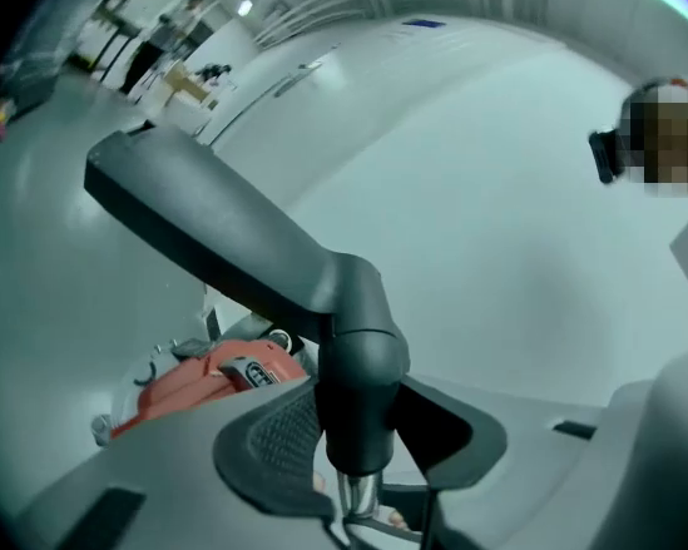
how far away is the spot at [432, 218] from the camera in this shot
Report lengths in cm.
around 35.5 cm
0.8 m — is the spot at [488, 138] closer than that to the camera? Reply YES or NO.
YES
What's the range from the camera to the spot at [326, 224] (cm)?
around 47.3 cm
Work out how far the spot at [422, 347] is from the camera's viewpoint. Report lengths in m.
around 0.312 m
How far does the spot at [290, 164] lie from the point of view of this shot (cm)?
around 61.3 cm
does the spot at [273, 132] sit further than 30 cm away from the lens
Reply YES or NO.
YES
